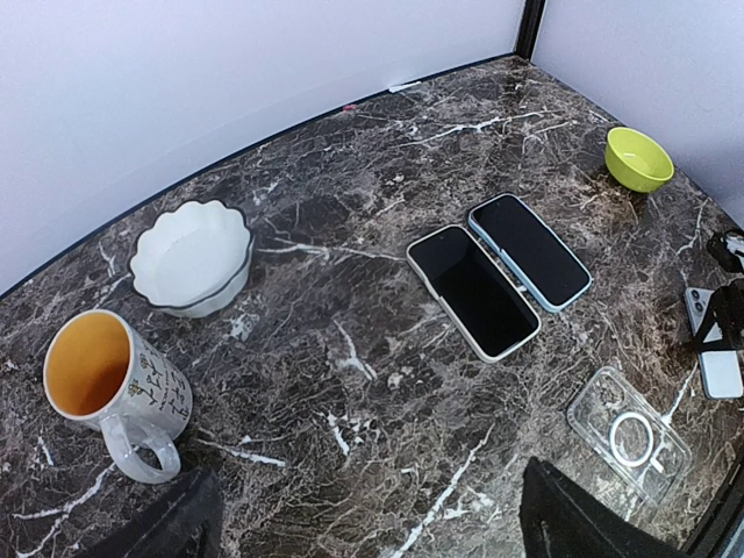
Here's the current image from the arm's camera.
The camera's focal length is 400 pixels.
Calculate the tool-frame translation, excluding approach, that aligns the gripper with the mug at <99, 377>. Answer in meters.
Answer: Left 0.230 m and down 0.105 m
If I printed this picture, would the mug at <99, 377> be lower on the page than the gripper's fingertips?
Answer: No
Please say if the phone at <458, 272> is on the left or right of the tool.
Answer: Right
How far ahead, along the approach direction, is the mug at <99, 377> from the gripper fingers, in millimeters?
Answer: 164 mm
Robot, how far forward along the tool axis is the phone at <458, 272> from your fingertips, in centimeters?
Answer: 30.7 cm
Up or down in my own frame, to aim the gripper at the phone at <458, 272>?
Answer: Down
